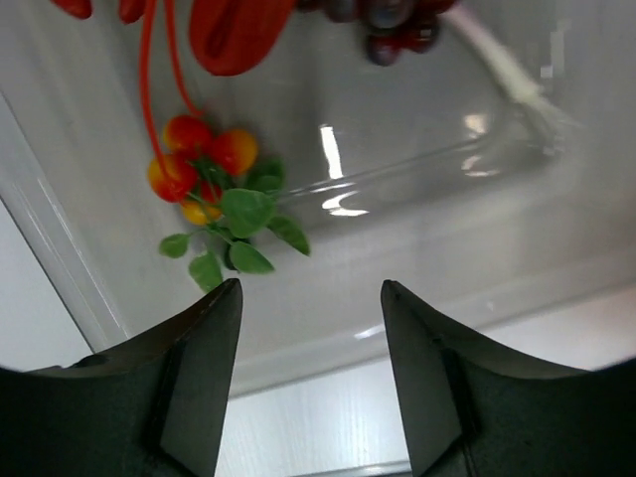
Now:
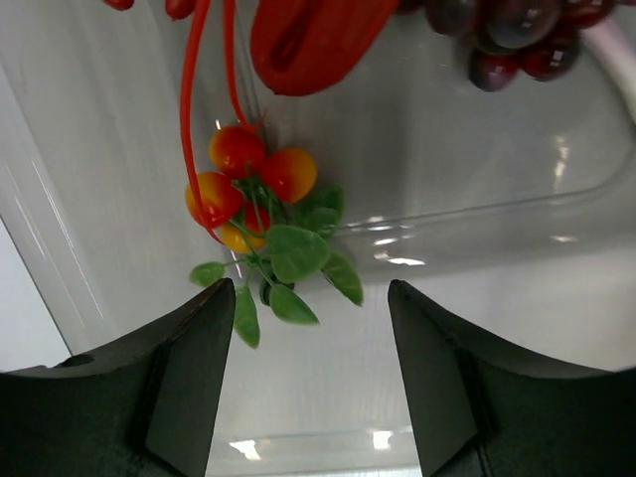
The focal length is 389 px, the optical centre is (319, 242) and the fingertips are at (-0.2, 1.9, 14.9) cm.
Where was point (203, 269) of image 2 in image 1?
[169, 241]
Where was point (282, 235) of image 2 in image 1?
[233, 198]
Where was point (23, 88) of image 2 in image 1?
out of view
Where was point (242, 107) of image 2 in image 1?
[188, 96]
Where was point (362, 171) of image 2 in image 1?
[295, 144]
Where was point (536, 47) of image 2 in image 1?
[406, 27]
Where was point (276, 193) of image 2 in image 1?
[225, 168]
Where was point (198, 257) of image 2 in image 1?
[164, 231]
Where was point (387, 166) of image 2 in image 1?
[315, 138]
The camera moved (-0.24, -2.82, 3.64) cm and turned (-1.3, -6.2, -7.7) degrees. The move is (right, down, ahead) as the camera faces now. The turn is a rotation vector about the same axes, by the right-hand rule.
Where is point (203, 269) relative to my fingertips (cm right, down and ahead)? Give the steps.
In image 1: (169, 241)
Lens distortion: small
With the camera's turn undone = (169, 241) rotated by (1.3, 6.2, 7.7) degrees = (217, 216)
Parallax in y = 216 − 269 = -53 px
Pixels from centre = 216 − 242 = -26 px
Depth = (focal length × move down − pixels from centre × move ahead) / parallax = (389 × (-2.82) − (-26) × 3.64) / (-53) = (-1096.98 − (-94.64)) / (-53) = -1002.34 / (-53) = 18.9 cm
Right of the camera = (x − centre x) × depth / focal length = (203 − 319) × 18.9 / 389 = -5.6 cm
Down from the camera = (y − centre y) × depth / focal length = (269 − 242) × 18.9 / 389 = 1.3 cm
From the fingertips = (right, down, depth) − fingertips = (-5.6, 1.3, 18.9) − (-0.2, 1.9, 14.9) = (-5.4, -0.6, 4.0) cm
Is that point where the fingertips would close? no
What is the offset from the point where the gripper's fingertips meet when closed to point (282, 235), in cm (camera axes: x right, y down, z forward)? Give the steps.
In image 1: (233, 198)
Lens distortion: small
With the camera's turn undone = (233, 198) rotated by (1.3, 6.2, 7.7) degrees = (283, 182)
Parallax in y = 182 − 235 = -53 px
Pixels from centre = 182 − 242 = -60 px
Depth = (focal length × move down − pixels from centre × move ahead) / parallax = (389 × (-2.82) − (-60) × 3.64) / (-53) = (-1096.98 − (-218.4)) / (-53) = -878.58 / (-53) = 16.6 cm
Right of the camera = (x − centre x) × depth / focal length = (282 − 319) × 16.6 / 389 = -1.6 cm
Down from the camera = (y − centre y) × depth / focal length = (235 − 242) × 16.6 / 389 = -0.3 cm
From the fingertips = (right, down, depth) − fingertips = (-1.6, -0.3, 16.6) − (-0.2, 1.9, 14.9) = (-1.4, -2.2, 1.7) cm
Is that point where the fingertips would close? no
